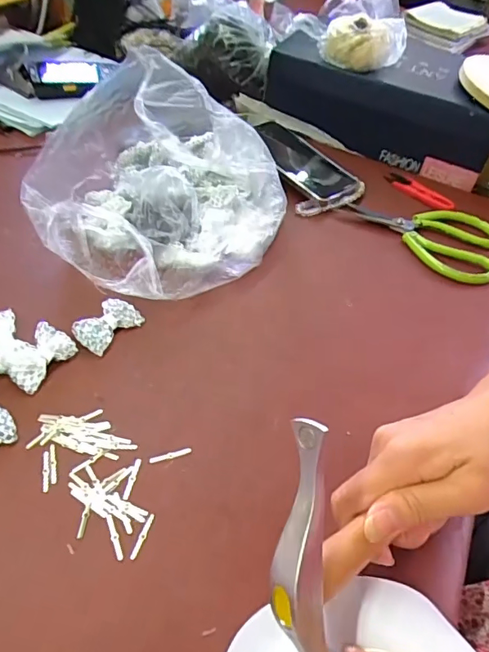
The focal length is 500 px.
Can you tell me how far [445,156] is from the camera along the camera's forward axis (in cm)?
67.3

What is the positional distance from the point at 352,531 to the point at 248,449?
0.380 ft

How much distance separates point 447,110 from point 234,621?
2.007 feet

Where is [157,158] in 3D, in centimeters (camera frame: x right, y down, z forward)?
(-10.1, -19.6, 58.7)

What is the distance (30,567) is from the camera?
30.2cm

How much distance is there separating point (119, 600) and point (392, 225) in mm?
473

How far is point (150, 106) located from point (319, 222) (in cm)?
22.7

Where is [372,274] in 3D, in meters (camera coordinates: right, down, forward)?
(0.136, -0.054, 0.534)

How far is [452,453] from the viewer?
28.3 centimetres

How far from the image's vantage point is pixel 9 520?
1.041ft

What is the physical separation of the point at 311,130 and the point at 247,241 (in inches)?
12.97

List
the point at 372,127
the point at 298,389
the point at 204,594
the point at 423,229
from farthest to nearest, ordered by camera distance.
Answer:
1. the point at 372,127
2. the point at 423,229
3. the point at 298,389
4. the point at 204,594

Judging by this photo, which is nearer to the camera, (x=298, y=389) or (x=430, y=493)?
(x=430, y=493)

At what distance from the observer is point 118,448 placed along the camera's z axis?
1.186 feet

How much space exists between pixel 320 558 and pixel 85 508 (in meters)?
0.156

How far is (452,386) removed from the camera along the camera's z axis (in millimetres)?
430

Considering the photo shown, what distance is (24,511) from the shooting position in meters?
0.322

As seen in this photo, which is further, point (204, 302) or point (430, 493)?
point (204, 302)

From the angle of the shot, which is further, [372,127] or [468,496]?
[372,127]

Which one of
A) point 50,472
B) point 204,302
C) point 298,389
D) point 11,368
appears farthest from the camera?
point 204,302

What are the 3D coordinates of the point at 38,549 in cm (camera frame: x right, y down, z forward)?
(-12.6, 13.7, 30.9)

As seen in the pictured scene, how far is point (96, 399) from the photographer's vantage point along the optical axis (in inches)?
15.24

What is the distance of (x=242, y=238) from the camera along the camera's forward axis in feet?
1.629
